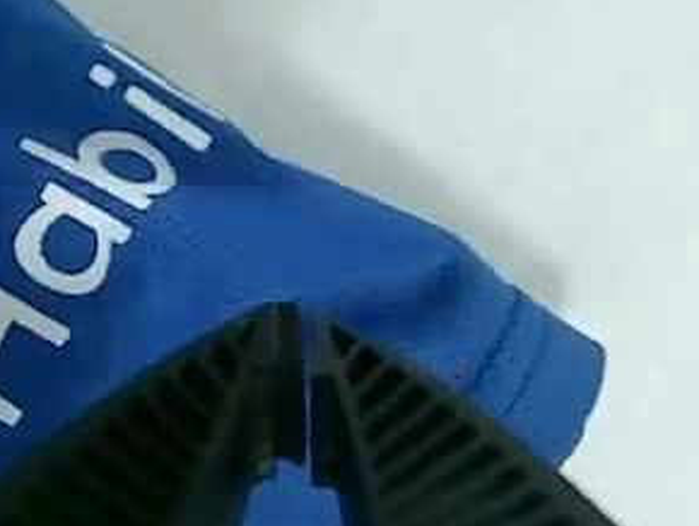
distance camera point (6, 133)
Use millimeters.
Somewhere near 149 millimeters.
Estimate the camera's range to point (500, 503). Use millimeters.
Point (500, 503) sits about 99 millimeters away.
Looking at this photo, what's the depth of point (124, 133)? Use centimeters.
Roughly 15.0 centimeters.
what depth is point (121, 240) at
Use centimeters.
The camera is 15.2 centimeters from point (121, 240).
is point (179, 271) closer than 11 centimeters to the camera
no
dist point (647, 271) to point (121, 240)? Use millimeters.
roughly 86 millimeters
